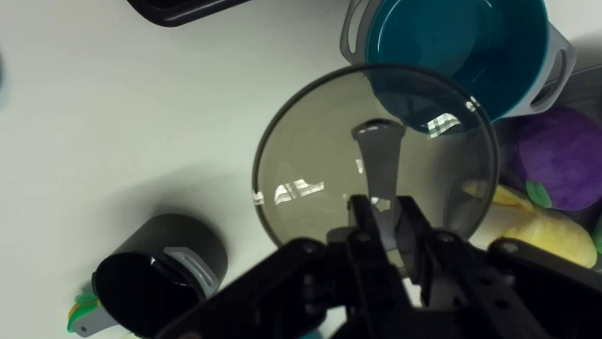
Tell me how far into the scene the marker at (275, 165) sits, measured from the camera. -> not in the image
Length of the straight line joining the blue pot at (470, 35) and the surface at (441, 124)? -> about 17.9 centimetres
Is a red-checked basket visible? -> no
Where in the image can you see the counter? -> (219, 114)
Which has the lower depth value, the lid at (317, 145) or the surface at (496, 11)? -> the lid at (317, 145)
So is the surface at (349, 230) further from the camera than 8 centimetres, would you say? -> yes
